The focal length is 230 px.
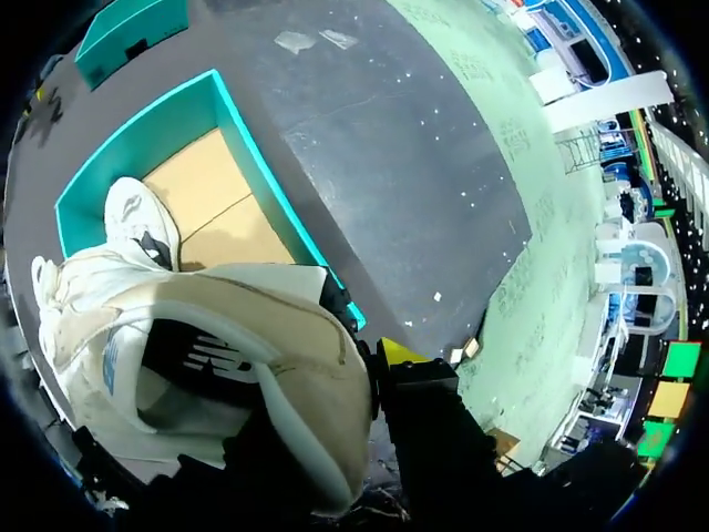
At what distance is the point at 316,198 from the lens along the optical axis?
3.815 feet

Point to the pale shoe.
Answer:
(212, 367)

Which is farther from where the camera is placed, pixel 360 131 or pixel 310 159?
pixel 360 131

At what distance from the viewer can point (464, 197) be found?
155.4cm

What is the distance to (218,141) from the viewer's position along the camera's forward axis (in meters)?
0.30

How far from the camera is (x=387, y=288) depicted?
4.232 feet

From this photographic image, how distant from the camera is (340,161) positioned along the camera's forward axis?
1209mm

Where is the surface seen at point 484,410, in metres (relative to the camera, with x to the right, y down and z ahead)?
(1.233, 1.499, 1.658)

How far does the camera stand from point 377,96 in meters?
1.30

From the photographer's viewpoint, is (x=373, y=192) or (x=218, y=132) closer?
(x=218, y=132)

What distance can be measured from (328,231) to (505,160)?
191.9cm

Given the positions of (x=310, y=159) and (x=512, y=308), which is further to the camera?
(x=512, y=308)

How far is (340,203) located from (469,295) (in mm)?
1101

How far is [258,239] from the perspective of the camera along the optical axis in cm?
33.5

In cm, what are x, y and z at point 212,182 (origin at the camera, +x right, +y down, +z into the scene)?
(-22.7, -11.5, 30.5)

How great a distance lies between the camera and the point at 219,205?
0.31 m

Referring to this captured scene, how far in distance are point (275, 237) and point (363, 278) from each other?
92.4cm

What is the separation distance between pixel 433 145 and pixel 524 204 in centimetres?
130.5
